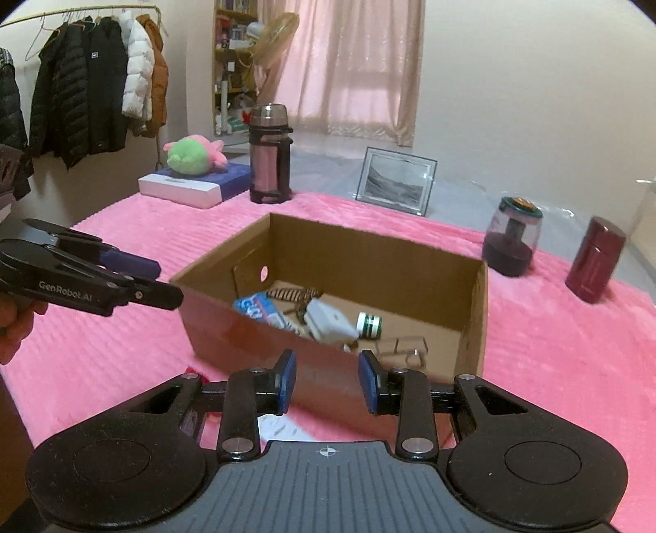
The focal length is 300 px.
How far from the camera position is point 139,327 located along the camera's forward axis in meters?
0.43

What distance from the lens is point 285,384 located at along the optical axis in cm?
10.3

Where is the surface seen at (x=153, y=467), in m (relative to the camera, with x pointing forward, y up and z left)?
(0.045, -0.036, 0.034)

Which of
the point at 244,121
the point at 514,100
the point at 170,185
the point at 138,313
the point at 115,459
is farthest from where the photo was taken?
the point at 244,121

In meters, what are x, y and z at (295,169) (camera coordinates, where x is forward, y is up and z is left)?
(1.184, 0.458, 0.126)

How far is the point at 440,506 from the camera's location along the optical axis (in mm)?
40

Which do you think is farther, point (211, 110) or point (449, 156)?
point (211, 110)

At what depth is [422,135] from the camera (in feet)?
4.11

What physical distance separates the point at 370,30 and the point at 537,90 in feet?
4.33

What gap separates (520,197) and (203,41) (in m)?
2.17

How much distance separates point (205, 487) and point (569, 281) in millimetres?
813

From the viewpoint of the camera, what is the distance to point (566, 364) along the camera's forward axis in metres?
0.38

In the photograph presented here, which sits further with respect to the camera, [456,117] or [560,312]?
[456,117]

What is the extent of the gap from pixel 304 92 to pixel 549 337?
2.34 metres

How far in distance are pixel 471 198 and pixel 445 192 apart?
0.11 meters

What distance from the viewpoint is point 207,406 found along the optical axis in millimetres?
86

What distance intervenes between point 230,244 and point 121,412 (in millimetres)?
368

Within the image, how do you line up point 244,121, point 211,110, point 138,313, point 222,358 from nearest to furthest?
point 222,358, point 138,313, point 211,110, point 244,121

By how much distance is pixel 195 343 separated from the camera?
37.3 cm

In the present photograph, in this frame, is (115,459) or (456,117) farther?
(456,117)

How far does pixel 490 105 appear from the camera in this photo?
104.2 cm

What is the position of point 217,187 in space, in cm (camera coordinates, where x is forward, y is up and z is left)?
(82.6, 27.7, 31.8)

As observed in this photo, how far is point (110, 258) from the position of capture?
0.20m
